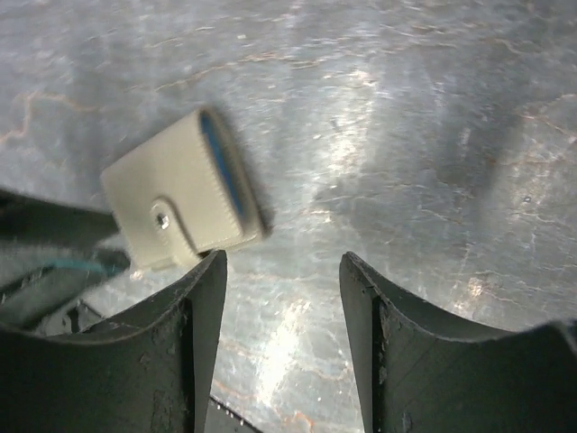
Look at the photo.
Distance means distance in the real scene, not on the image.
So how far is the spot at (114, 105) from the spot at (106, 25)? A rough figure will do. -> about 5 centimeters
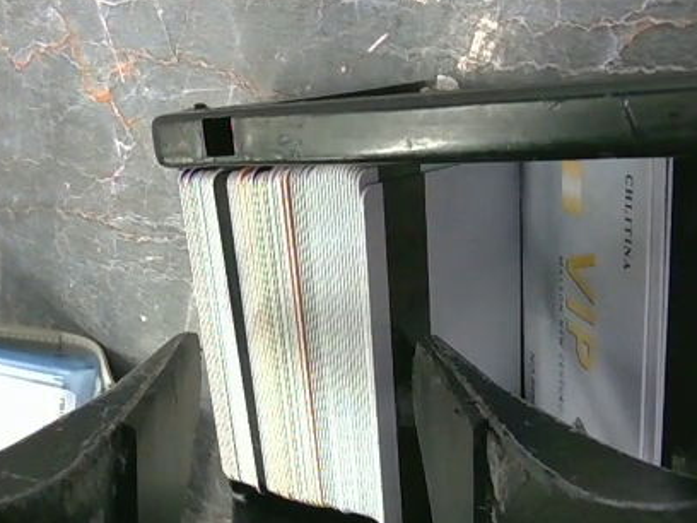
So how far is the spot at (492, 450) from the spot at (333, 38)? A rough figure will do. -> about 14 centimeters
